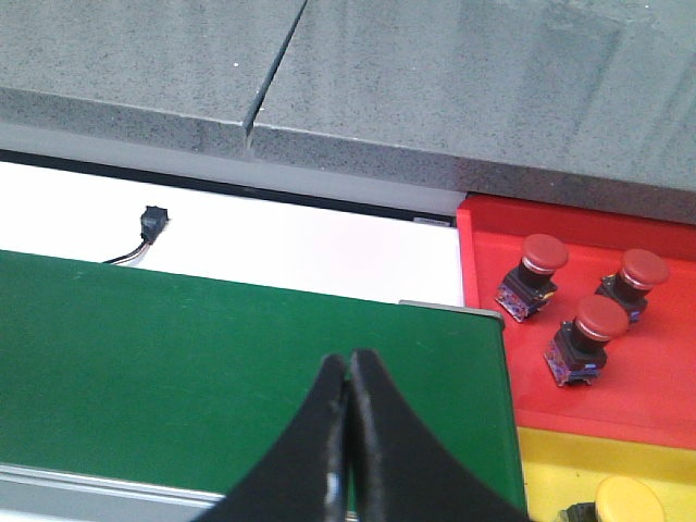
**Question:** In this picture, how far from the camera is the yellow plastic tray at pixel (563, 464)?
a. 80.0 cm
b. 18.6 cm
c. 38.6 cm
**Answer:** c. 38.6 cm

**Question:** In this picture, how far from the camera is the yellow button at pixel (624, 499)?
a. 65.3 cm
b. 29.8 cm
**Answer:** b. 29.8 cm

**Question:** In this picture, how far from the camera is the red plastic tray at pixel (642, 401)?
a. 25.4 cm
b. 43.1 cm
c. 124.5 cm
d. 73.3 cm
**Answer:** b. 43.1 cm

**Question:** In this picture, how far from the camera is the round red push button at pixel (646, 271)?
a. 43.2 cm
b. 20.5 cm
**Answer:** a. 43.2 cm

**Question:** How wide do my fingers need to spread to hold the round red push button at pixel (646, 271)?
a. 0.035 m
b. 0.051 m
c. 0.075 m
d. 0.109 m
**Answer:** a. 0.035 m

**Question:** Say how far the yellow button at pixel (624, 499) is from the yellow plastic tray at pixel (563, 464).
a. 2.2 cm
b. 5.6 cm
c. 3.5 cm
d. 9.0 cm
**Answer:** d. 9.0 cm

